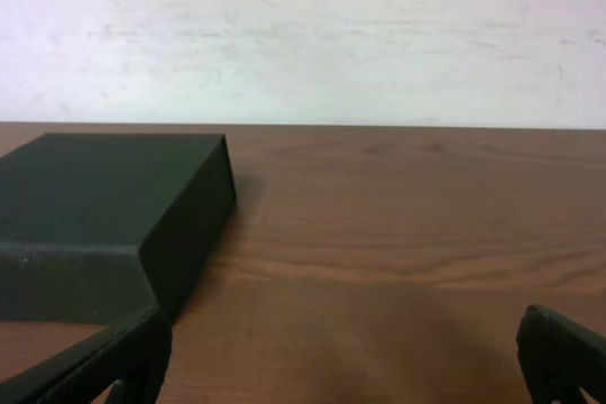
Distance from the end of the fingers to the box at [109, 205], please. Give it in cm. Reply in plain English.
Roughly 24.9 centimeters.
